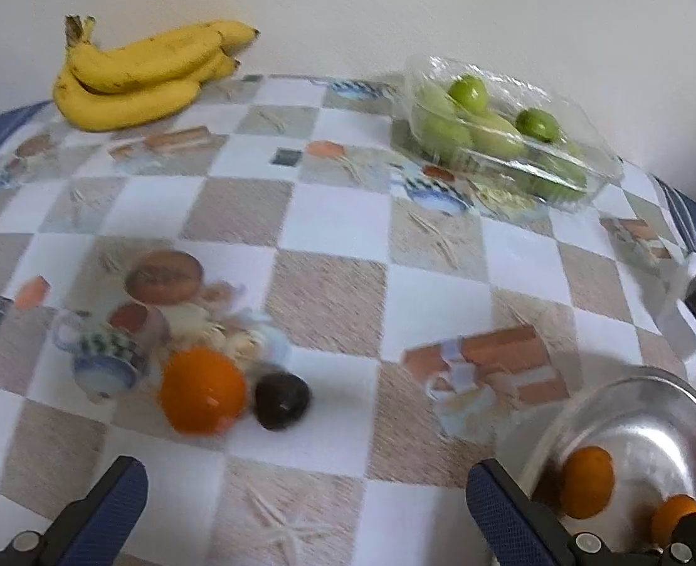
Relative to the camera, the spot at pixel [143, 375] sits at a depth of 0.178 meters.
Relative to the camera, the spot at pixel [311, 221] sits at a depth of 0.246 meters.
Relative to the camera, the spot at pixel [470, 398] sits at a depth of 0.188 meters.
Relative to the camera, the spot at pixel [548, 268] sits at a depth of 0.249 meters.
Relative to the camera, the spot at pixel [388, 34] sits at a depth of 0.341 meters.
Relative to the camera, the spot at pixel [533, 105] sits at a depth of 0.331 meters.
